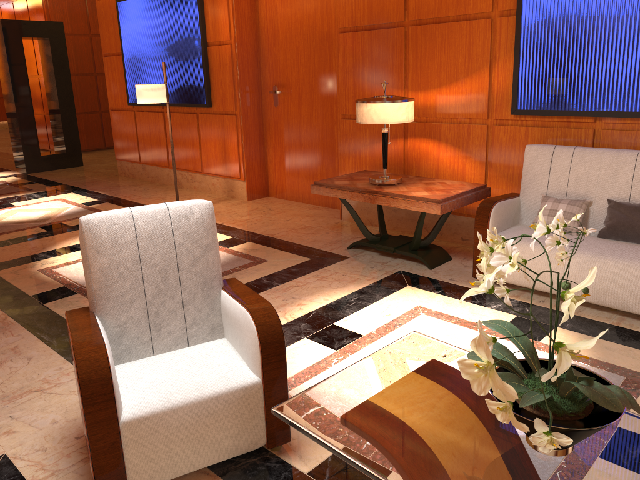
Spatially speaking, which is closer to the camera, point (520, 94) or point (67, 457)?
point (67, 457)

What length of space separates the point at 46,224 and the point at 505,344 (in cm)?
499

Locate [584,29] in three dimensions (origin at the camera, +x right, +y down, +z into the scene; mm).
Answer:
(1774, -1264, 3721)

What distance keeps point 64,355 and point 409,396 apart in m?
2.20

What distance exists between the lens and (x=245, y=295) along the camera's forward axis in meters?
2.32

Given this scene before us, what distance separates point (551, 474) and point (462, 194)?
2828 mm

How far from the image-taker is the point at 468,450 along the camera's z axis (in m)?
1.47

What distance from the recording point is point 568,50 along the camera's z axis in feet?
12.5

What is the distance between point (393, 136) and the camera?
198 inches

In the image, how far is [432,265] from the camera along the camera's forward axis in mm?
4260

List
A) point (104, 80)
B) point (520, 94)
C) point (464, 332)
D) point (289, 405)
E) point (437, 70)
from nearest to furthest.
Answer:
point (289, 405)
point (464, 332)
point (520, 94)
point (437, 70)
point (104, 80)

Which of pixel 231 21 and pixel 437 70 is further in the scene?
pixel 231 21

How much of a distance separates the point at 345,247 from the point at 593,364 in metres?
2.39

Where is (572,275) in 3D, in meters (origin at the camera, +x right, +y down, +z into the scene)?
(1.56, 0.35, 3.41)

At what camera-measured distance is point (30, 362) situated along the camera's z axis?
304 centimetres

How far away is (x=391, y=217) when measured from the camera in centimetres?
531

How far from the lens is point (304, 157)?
6.41 meters

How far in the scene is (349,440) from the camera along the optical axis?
5.02 feet

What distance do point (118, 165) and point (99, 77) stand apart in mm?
4097

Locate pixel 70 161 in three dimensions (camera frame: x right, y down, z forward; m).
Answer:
(-4.47, -1.01, 9.92)

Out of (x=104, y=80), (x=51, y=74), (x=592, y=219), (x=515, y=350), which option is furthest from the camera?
(x=104, y=80)

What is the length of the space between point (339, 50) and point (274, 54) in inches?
54.7

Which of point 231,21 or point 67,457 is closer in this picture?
point 67,457
